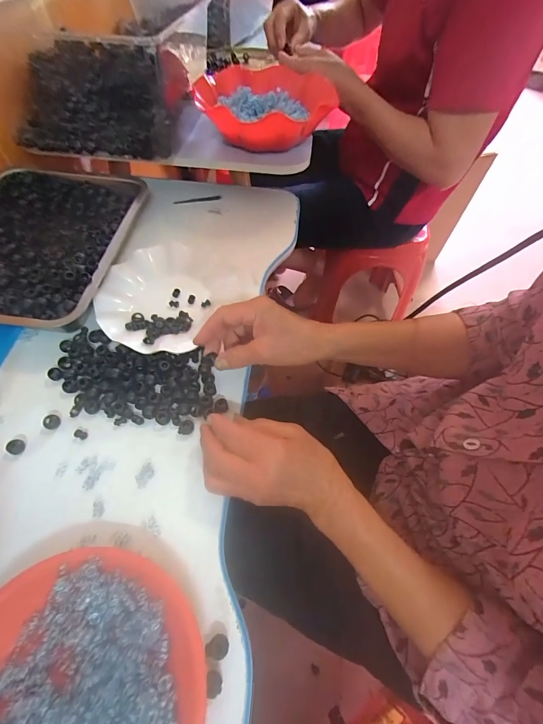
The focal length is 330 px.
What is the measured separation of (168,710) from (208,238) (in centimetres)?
51.6

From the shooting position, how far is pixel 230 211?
0.562 metres

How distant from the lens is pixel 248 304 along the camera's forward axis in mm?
345

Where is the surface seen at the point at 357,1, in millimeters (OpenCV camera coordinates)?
(194, -808, 742)

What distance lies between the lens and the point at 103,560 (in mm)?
275

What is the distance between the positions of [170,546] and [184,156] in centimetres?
53.7

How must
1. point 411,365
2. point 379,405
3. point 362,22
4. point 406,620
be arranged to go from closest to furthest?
point 406,620, point 411,365, point 379,405, point 362,22

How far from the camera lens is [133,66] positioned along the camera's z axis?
1.795 ft

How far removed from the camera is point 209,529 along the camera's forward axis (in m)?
0.317

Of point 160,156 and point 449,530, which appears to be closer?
point 449,530

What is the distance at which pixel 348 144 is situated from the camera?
0.812 meters

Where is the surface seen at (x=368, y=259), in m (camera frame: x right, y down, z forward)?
(0.263, -0.279, 0.900)

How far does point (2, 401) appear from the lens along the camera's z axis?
37.1 centimetres

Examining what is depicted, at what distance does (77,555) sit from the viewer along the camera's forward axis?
276 mm

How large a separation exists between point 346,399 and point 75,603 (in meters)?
0.368

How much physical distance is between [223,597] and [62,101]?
734 millimetres

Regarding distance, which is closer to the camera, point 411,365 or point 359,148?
point 411,365

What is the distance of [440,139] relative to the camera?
1.787ft

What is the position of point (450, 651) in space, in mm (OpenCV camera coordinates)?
(134, 218, 248)

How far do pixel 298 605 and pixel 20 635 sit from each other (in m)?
0.279

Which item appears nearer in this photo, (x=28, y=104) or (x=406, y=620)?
(x=406, y=620)

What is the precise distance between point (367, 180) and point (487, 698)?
841 millimetres

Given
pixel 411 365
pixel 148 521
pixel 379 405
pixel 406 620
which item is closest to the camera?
pixel 406 620
